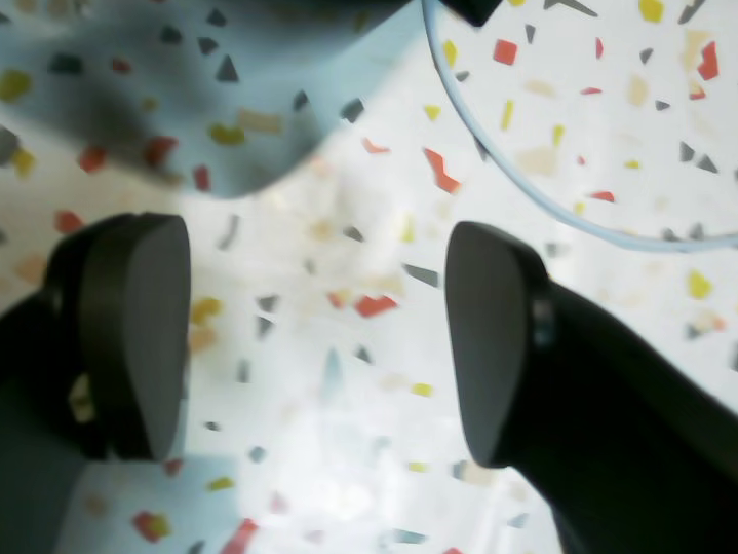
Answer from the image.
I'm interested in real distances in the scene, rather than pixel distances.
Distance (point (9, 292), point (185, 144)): 8.5 cm
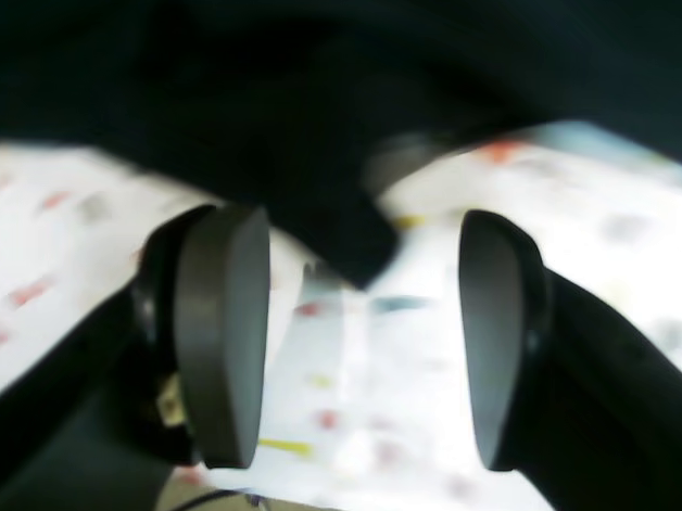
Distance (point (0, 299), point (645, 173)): 22.9 cm
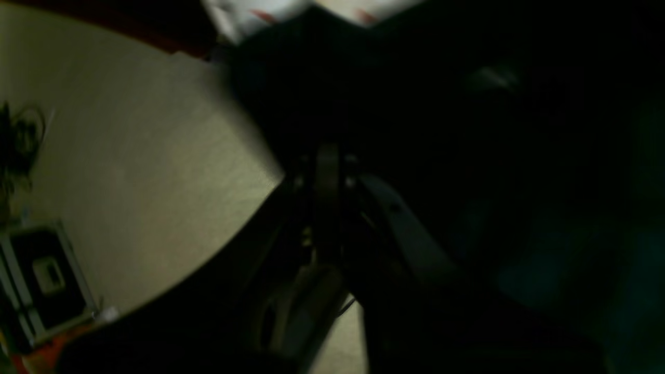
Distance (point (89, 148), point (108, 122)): 17.4 cm
